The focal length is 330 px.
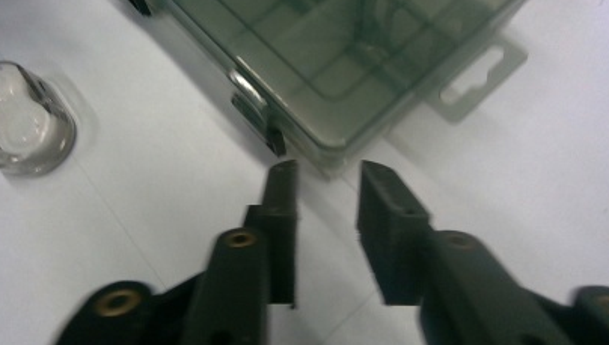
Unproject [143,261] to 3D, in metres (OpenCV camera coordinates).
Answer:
(-0.074, 0.041, 0.150)

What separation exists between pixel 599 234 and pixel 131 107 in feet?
0.745

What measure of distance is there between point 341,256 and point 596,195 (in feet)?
0.372

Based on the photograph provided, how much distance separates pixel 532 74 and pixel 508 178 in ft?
0.183

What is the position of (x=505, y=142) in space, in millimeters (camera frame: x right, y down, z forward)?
(93, -14, 152)

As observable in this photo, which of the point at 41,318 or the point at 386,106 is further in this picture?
the point at 41,318

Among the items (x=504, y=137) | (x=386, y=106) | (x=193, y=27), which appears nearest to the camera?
(x=386, y=106)

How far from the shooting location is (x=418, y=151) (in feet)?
0.505

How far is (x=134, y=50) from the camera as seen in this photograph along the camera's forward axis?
0.603 ft

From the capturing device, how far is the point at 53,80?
0.183 meters

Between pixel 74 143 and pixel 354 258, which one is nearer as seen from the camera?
pixel 354 258

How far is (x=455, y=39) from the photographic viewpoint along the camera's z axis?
0.119 meters

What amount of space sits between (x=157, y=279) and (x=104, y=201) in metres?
0.049

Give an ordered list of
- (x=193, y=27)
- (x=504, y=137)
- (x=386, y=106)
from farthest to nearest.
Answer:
(x=504, y=137), (x=193, y=27), (x=386, y=106)

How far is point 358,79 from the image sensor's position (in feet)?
0.376

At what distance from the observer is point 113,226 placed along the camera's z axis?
156 mm

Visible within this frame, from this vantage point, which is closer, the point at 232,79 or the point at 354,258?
the point at 232,79

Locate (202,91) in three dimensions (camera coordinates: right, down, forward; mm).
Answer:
(-54, -43, 173)

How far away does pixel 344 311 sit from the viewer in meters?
0.137

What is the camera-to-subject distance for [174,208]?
156mm

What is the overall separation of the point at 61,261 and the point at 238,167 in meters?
0.095

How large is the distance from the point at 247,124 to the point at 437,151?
92mm

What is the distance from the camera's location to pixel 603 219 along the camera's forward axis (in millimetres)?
140
